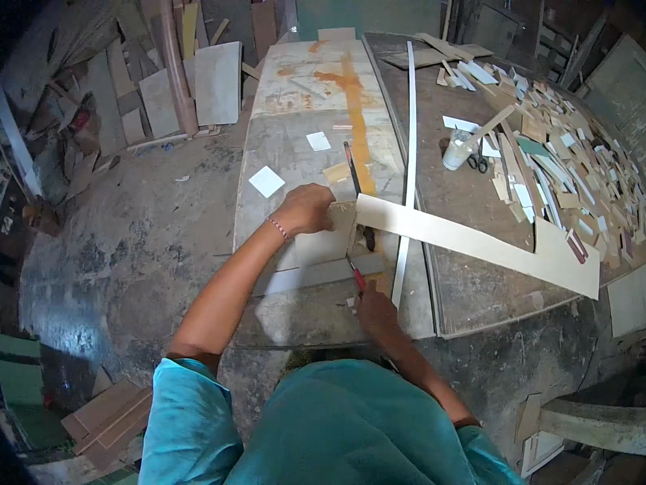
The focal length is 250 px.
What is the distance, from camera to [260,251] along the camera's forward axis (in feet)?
0.96

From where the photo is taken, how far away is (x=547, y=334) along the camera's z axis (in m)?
1.08

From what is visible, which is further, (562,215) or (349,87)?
(349,87)

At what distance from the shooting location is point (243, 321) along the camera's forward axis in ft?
1.65

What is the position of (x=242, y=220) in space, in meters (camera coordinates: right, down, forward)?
(-0.197, -0.053, 0.582)

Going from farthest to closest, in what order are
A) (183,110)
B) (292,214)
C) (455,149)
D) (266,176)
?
(183,110)
(266,176)
(455,149)
(292,214)

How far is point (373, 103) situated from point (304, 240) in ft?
1.78

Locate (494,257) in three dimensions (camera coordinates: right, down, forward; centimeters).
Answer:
(38.4, 3.2, 46.0)

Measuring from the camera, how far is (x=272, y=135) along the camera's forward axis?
660mm

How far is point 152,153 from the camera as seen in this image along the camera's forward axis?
1651 mm

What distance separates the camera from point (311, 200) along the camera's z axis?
329 mm

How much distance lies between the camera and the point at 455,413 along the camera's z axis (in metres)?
0.24

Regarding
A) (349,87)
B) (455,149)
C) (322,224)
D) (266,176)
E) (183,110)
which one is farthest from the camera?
(183,110)

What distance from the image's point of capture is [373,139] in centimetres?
64.3

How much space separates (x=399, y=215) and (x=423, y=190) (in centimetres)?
9.5

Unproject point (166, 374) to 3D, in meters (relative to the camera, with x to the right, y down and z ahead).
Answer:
(-0.162, 0.131, 0.188)

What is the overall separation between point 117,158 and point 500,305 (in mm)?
2883

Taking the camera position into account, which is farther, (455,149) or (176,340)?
(455,149)

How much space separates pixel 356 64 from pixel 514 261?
857 millimetres

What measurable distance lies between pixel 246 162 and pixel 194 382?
56.9 centimetres

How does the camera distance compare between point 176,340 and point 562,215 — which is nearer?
point 176,340

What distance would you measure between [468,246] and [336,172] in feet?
1.18

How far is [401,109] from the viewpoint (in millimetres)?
598
